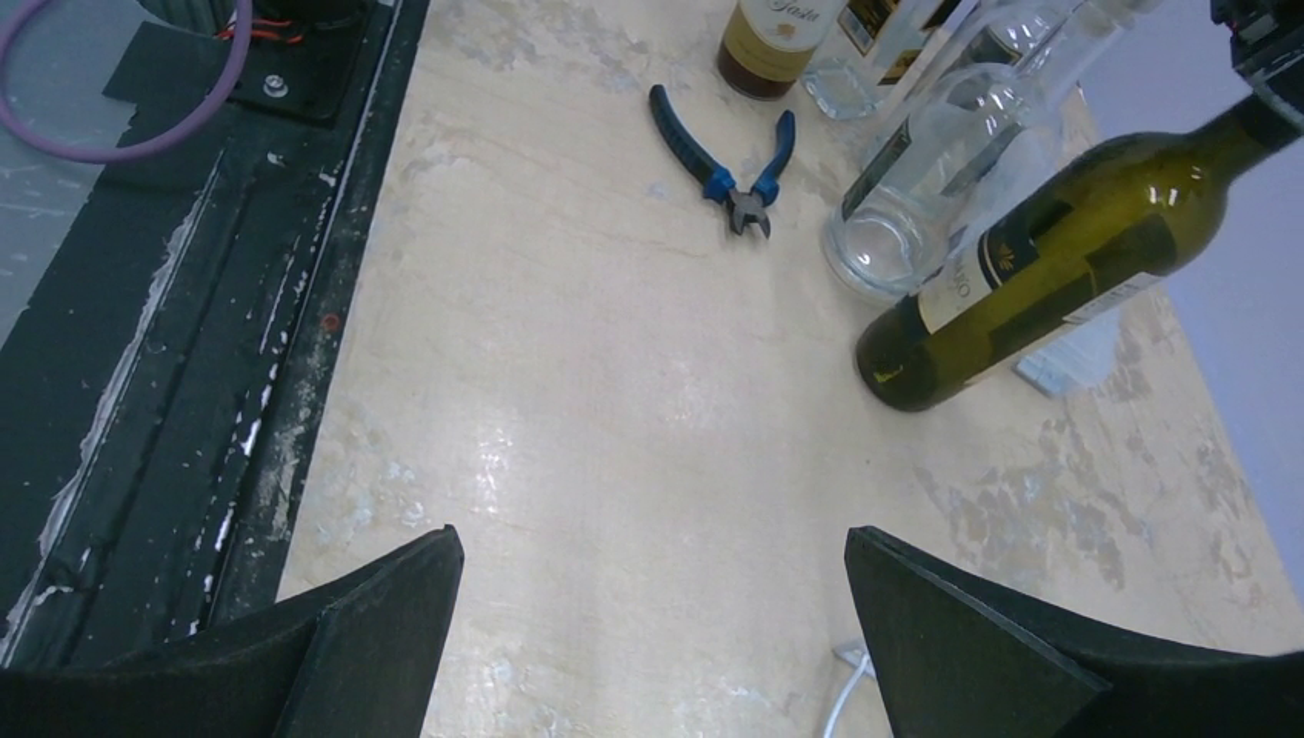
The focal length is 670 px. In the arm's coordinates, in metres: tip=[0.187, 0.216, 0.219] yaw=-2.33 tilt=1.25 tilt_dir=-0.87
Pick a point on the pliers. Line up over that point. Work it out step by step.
Pliers: at (745, 206)
Where the gripper would land: (517, 648)
Gap right in the picture ≈ 0.132 m
Gap up in the picture ≈ 0.301 m
Picture right, in the arm's axes = (cos(yaw), sin(yaw)) = (cos(-2.33), sin(-2.33)) = (-0.688, -0.725)
Picture up, in the arm's axes = (-sin(yaw), cos(yaw)) = (0.725, -0.688)
Move = gap right × picture right + gap up × picture up = 0.132 × (-0.688, -0.725) + 0.301 × (0.725, -0.688) = (0.127, -0.303) m
Goal = tip + move = (0.187, 0.216) + (0.127, -0.303) = (0.314, -0.087) m
Distance to move = √(0.127² + (-0.303)²) = 0.329 m
Lined up to begin with (within 0.02 m)? 0.329 ≥ 0.02, so no
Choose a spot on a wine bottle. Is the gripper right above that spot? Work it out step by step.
Wine bottle: at (1120, 219)
Where the gripper would land: (517, 648)
Gap right in the picture ≈ 0.232 m
Gap up in the picture ≈ 0.170 m
Picture right, in the arm's axes = (cos(yaw), sin(yaw)) = (cos(-2.33), sin(-2.33)) = (-0.688, -0.725)
Picture up, in the arm's axes = (-sin(yaw), cos(yaw)) = (0.725, -0.688)
Move = gap right × picture right + gap up × picture up = 0.232 × (-0.688, -0.725) + 0.170 × (0.725, -0.688) = (-0.036, -0.285) m
Goal = tip + move = (0.187, 0.216) + (-0.036, -0.285) = (0.151, -0.069) m
Distance to move = √((-0.036)² + (-0.285)²) = 0.287 m
Lined up (within 0.02 m)? 0.287 ≥ 0.02, so no
